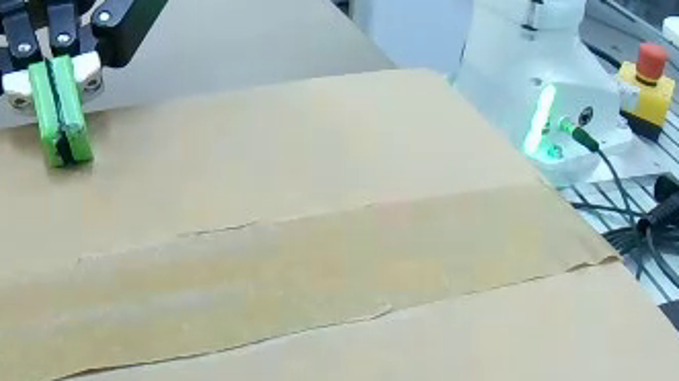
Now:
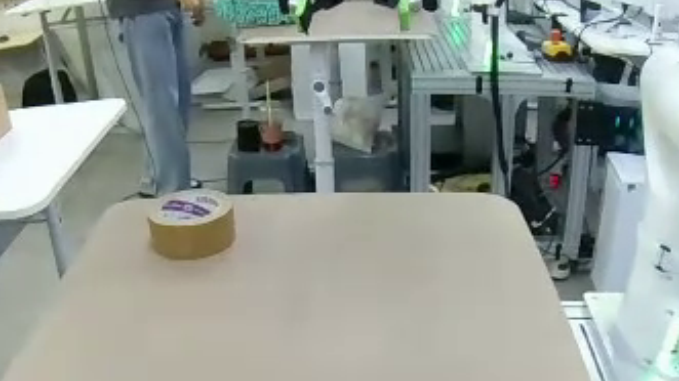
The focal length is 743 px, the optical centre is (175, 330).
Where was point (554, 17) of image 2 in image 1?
out of view
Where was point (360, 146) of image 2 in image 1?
out of view
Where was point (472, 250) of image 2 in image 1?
[258, 26]
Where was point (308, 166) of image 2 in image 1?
hidden
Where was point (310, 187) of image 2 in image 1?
hidden
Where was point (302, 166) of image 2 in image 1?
hidden
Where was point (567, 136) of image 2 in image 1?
out of view
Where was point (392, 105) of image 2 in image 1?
out of view
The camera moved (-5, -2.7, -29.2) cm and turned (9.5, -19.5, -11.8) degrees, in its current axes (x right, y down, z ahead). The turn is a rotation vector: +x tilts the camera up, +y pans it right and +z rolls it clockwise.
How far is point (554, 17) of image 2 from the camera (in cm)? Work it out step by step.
Same point in image 1: out of view, so can't triangulate
Depth by eye ≈ 224.1 cm
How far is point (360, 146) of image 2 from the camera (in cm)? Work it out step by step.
Same point in image 1: out of view, so can't triangulate
Depth by eye ≈ 257.7 cm
